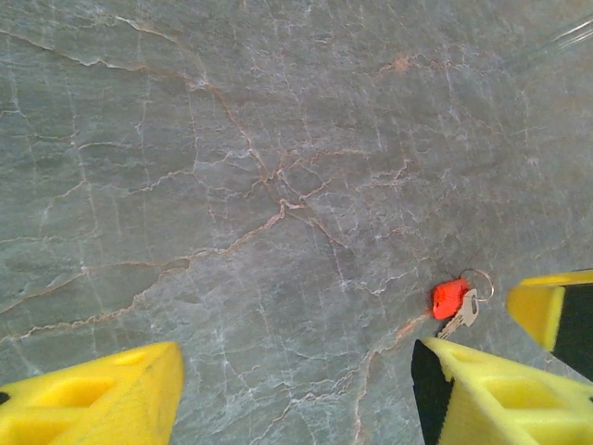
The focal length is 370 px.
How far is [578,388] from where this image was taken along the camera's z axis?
6.5 centimetres

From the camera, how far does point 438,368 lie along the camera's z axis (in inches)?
3.01

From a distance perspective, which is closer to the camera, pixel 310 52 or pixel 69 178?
pixel 69 178

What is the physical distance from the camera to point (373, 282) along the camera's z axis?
0.205 metres

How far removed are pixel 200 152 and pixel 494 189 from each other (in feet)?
0.847

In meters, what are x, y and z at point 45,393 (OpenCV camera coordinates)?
(-0.046, 0.032, 0.067)

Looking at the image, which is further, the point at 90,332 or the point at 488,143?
the point at 488,143

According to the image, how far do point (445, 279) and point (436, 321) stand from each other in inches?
1.16

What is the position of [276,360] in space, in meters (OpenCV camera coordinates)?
(-0.007, 0.061, 0.161)

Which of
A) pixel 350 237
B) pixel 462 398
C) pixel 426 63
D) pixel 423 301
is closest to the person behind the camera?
pixel 462 398

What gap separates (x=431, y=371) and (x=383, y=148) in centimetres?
17.0

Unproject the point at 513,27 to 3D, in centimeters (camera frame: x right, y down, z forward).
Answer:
(24.1, -21.3, 39.3)

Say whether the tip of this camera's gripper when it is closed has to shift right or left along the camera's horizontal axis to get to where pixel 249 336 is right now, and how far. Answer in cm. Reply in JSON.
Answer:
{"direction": "left", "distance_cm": 1.9}

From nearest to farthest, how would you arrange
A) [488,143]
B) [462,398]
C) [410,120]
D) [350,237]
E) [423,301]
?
[462,398], [350,237], [423,301], [410,120], [488,143]

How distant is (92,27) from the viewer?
13.8 cm

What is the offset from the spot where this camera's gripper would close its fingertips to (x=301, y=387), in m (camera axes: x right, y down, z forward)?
(0.003, 0.041, 0.073)

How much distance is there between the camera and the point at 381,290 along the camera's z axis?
8.15 inches

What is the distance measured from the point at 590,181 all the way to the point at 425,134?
13.94 inches

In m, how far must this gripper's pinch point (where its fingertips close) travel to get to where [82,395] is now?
0.048

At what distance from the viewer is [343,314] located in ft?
0.617

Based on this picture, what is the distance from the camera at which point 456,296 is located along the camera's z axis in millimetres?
241

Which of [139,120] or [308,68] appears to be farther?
[308,68]

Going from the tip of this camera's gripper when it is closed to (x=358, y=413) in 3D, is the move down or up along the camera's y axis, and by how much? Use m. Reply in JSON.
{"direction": "down", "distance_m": 0.062}

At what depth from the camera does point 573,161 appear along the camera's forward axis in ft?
1.426

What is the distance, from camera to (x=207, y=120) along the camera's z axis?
0.160 metres

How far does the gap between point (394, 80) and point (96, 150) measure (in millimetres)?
195

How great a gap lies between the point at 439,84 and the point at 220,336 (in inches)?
9.83
